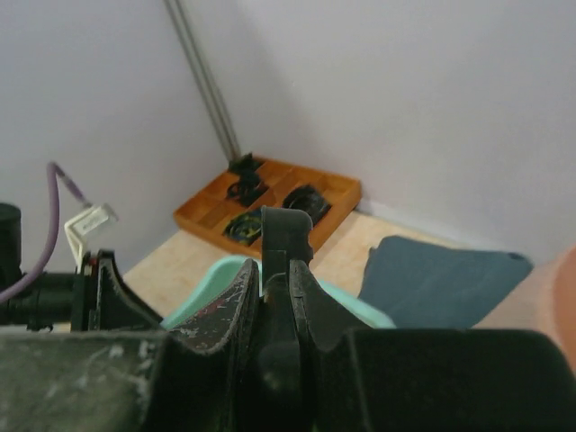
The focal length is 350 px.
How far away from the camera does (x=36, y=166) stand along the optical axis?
639mm

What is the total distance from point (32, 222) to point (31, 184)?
0.246 ft

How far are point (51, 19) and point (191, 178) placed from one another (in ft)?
1.369

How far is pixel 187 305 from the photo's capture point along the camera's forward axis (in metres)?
0.448

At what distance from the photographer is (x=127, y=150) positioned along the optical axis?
2.476 ft

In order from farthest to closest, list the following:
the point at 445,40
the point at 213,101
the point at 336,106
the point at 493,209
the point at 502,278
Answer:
1. the point at 213,101
2. the point at 336,106
3. the point at 493,209
4. the point at 502,278
5. the point at 445,40

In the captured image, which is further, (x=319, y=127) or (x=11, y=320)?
(x=319, y=127)

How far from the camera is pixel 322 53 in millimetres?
597

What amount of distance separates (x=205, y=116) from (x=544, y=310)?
2.641 feet

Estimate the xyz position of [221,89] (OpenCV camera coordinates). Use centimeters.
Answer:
(-16.0, -31.4, 85.3)

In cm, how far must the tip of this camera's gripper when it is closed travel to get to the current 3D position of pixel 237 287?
4.1

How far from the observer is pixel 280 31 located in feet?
2.051

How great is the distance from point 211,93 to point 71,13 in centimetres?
31.6

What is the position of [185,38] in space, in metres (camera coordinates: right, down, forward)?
(-0.223, -0.396, 0.765)

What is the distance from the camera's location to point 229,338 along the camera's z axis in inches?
2.77

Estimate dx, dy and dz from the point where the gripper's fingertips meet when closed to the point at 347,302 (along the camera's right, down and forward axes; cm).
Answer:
(7.1, 7.4, 24.7)

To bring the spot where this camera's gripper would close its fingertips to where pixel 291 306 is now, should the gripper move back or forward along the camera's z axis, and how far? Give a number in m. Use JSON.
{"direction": "back", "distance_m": 0.044}

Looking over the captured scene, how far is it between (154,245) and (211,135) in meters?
0.312

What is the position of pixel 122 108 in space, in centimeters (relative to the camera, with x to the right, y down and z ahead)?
(-34.1, -22.9, 72.3)

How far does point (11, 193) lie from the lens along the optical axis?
0.624 meters

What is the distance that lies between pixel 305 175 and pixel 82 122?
1.538 ft

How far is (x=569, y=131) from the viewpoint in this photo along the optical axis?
430 mm

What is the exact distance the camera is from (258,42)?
676mm

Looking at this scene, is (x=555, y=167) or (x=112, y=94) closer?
(x=555, y=167)

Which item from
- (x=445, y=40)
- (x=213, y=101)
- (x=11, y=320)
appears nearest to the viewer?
(x=11, y=320)

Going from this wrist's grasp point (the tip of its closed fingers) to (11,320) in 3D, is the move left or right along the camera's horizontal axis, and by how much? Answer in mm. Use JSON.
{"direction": "left", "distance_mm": 274}

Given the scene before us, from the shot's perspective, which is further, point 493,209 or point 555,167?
point 493,209
